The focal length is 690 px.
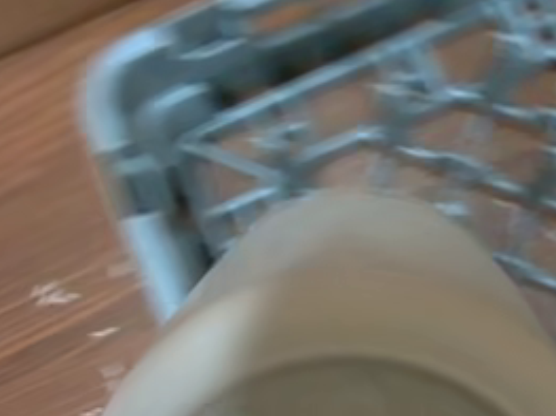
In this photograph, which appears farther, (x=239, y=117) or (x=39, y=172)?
(x=39, y=172)

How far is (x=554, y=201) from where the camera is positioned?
1.098 feet

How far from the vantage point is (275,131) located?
1.164 feet

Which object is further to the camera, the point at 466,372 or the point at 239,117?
the point at 239,117

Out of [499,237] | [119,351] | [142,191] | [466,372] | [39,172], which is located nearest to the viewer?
[466,372]

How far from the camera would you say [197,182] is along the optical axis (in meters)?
0.355

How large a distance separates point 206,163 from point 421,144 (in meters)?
0.111

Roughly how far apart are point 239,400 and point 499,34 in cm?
31.0

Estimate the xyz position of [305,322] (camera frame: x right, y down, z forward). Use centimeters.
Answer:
(0.3, 1.3, 7.7)

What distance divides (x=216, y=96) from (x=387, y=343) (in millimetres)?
276

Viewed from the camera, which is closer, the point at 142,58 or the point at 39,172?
the point at 142,58

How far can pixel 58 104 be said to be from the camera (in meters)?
0.398

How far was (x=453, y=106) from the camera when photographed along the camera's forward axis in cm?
34.8

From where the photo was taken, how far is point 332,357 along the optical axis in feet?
0.246

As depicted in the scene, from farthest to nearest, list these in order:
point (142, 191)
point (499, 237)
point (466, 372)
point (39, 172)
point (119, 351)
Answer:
point (39, 172) > point (119, 351) > point (499, 237) > point (142, 191) > point (466, 372)

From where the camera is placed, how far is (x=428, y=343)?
74 millimetres

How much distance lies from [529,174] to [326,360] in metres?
0.294

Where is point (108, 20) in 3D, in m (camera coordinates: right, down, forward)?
(-0.094, -0.106, 0.404)

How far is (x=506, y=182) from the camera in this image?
0.341 meters

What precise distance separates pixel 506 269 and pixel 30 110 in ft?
0.893

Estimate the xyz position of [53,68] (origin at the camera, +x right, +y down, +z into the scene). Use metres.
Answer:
(-0.124, -0.078, 0.403)

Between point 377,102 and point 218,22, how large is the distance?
0.101 meters

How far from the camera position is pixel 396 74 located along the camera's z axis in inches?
13.77
